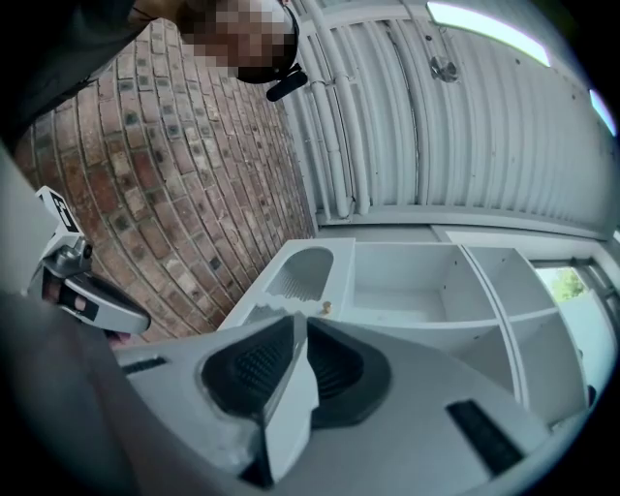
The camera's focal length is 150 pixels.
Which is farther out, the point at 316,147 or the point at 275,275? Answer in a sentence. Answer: From the camera's viewpoint, the farther of the point at 316,147 and the point at 275,275 is the point at 316,147.
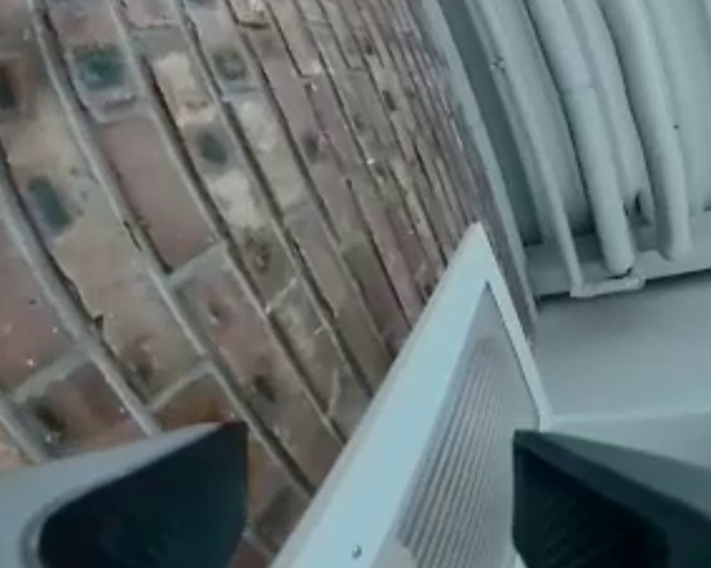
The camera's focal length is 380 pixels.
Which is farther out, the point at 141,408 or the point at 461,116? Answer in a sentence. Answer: From the camera's viewpoint, the farther of the point at 141,408 and the point at 461,116 is the point at 461,116.
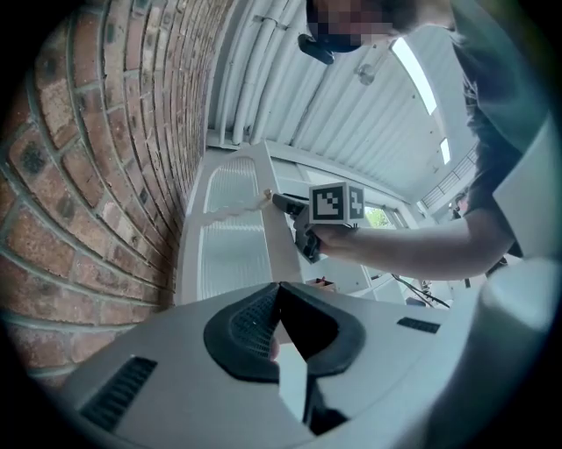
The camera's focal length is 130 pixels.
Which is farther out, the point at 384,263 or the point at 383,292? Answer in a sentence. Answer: From the camera's viewpoint, the farther of the point at 384,263 and the point at 383,292 is the point at 383,292.
